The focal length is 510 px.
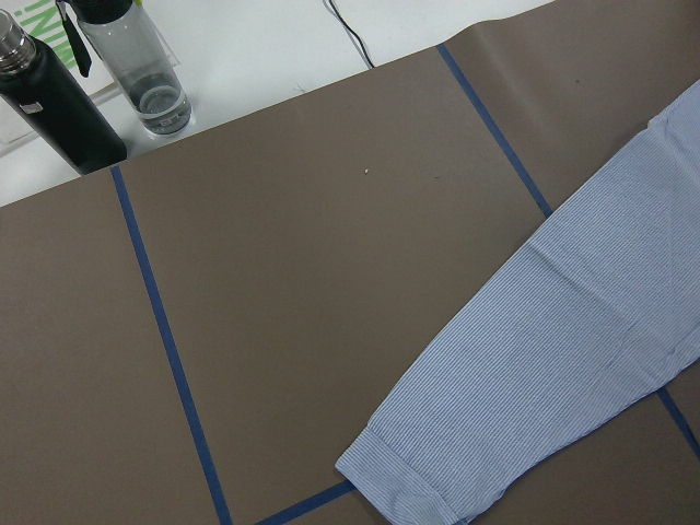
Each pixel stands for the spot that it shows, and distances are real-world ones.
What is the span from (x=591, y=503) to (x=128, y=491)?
1.312 feet

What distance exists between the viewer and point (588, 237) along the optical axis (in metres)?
0.518

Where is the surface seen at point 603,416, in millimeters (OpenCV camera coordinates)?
(227, 136, 457)

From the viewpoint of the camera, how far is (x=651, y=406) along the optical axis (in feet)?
1.509

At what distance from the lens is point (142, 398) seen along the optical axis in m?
0.472

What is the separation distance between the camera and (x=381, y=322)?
493 millimetres

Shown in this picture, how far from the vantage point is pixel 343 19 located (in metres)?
0.758

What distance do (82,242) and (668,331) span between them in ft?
1.934

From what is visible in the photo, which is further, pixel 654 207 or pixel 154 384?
pixel 654 207

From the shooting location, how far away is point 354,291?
1.653 feet

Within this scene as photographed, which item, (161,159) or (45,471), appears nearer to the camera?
(45,471)

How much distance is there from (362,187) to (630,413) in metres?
0.335

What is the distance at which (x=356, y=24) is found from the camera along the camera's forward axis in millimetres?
756

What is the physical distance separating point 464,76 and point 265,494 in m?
0.492

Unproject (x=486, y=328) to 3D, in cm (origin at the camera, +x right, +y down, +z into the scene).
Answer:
(12.9, 6.0, 48.4)

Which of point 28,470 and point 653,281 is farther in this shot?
point 653,281

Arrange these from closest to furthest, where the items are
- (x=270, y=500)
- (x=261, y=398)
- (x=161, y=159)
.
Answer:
(x=270, y=500) → (x=261, y=398) → (x=161, y=159)

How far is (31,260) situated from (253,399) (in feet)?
0.907

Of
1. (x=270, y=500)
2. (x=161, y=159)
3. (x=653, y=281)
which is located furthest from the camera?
(x=161, y=159)

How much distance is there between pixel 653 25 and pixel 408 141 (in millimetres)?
344

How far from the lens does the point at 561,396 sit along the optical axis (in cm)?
46.4

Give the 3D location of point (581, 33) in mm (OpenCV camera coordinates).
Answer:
(278, -280, 611)

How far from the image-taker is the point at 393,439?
45.4 centimetres
